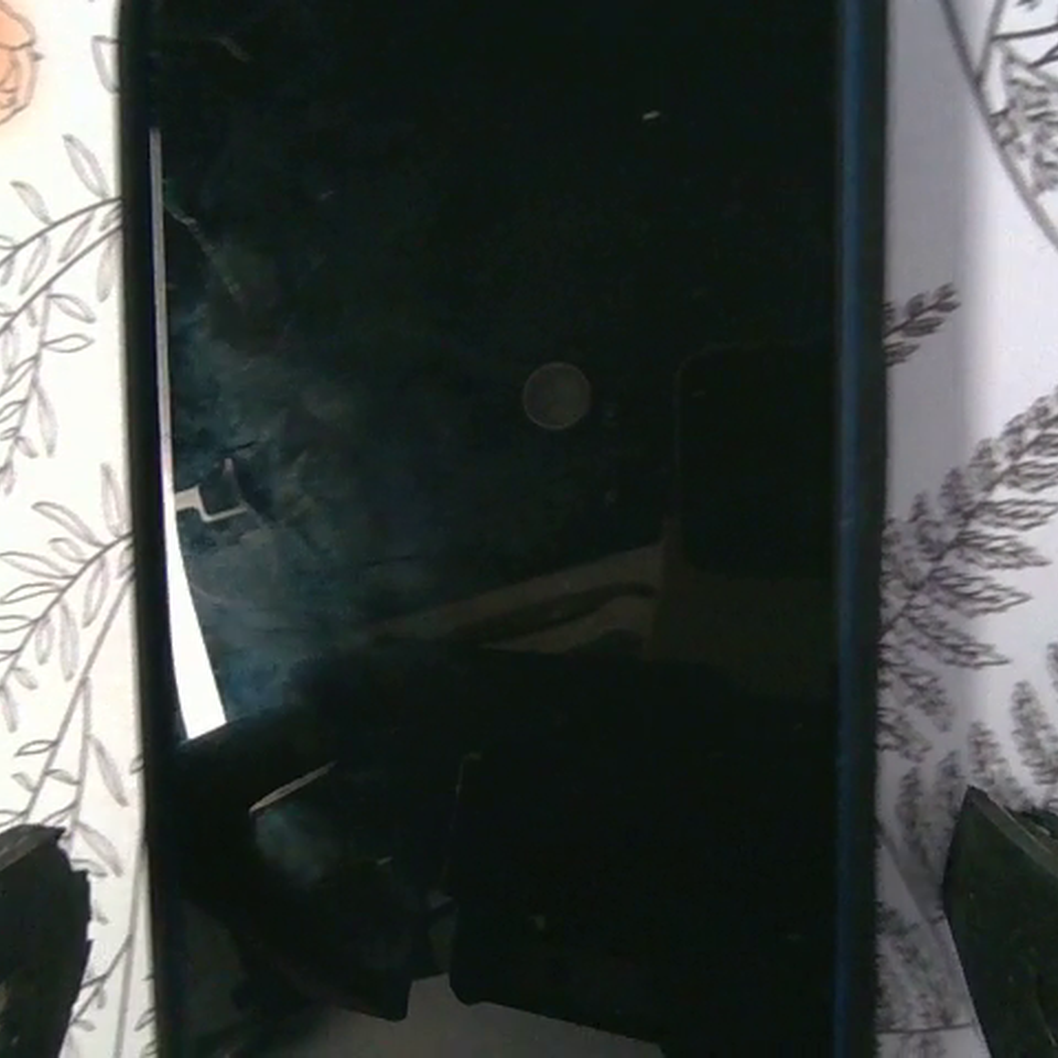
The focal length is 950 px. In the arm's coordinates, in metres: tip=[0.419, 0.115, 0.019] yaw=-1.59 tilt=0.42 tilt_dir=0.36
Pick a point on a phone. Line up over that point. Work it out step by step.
Phone: at (501, 219)
Where the gripper would land: (548, 842)
Error right in the image: about -0.003 m
Error up in the image: about 0.067 m
Image right, in the arm's axes = (cos(yaw), sin(yaw)) = (cos(-1.59), sin(-1.59)) = (-0.019, -1.000)
Image up, in the arm's axes = (-sin(yaw), cos(yaw)) = (1.000, -0.019)
Move = error right * image right + error up * image up = -0.003 * (-0.019, -1.000) + 0.067 * (1.000, -0.019) = (0.067, 0.002) m
Goal = tip + move = (0.419, 0.115) + (0.067, 0.002) = (0.486, 0.117) m
Distance to move = sqrt(0.067^2 + 0.002^2) = 0.067 m
Lined up before the move (within 0.02 m)? 0.067 >= 0.02, so no
